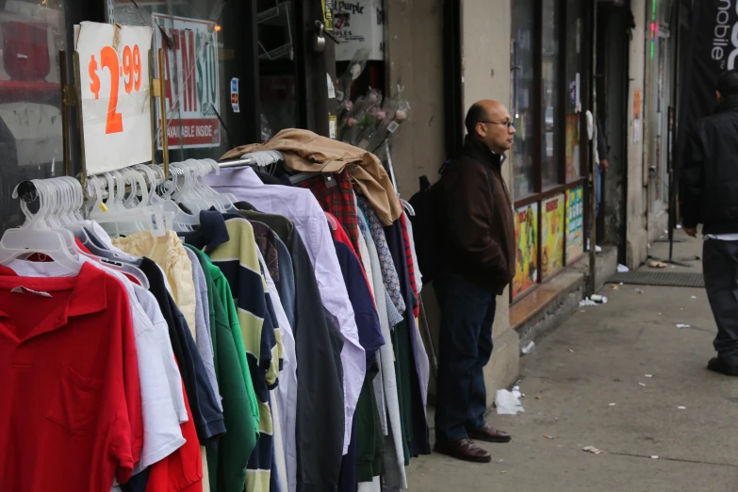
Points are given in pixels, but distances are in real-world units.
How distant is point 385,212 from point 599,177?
7.50 meters

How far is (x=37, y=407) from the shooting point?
2467mm

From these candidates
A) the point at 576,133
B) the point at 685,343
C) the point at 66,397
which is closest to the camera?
the point at 66,397

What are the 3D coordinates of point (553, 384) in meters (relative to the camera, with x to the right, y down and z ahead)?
(1.38, 1.03, 7.06)

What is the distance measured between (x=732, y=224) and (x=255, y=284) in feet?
16.8

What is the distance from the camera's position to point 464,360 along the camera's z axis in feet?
18.3

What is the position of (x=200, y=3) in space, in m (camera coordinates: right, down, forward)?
(-0.82, -1.19, 4.61)

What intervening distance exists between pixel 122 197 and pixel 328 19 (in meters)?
2.65

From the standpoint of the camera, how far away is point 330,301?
3516mm

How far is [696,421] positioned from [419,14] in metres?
3.25

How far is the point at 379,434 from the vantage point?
399 cm

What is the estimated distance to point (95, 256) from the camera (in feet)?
8.45

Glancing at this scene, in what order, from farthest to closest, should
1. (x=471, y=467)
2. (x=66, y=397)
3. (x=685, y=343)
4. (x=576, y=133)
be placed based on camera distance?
1. (x=576, y=133)
2. (x=685, y=343)
3. (x=471, y=467)
4. (x=66, y=397)

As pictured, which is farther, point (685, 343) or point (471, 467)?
point (685, 343)

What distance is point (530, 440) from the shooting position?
593cm

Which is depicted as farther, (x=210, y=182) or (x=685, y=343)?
(x=685, y=343)

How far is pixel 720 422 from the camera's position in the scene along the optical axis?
619 cm

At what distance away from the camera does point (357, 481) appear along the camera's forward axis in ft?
13.0

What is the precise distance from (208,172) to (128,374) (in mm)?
1144

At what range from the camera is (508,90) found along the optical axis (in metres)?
7.04

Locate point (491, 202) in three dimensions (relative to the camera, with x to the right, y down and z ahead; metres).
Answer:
(0.69, -0.25, 5.33)

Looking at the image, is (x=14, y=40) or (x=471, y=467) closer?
(x=14, y=40)

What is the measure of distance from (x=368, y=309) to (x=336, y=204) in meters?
0.53
